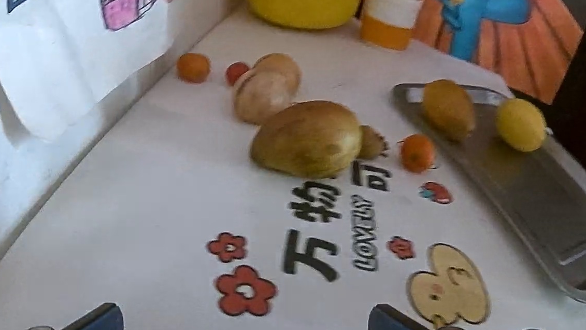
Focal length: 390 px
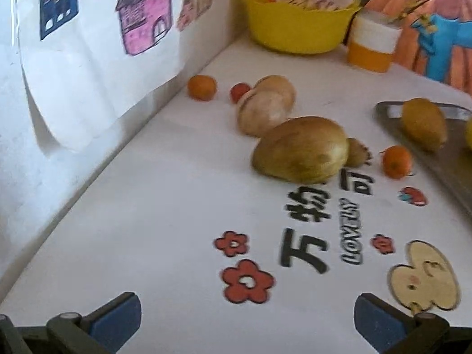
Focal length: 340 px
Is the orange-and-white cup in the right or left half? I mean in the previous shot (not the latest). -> Right
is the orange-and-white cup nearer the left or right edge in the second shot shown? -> Right
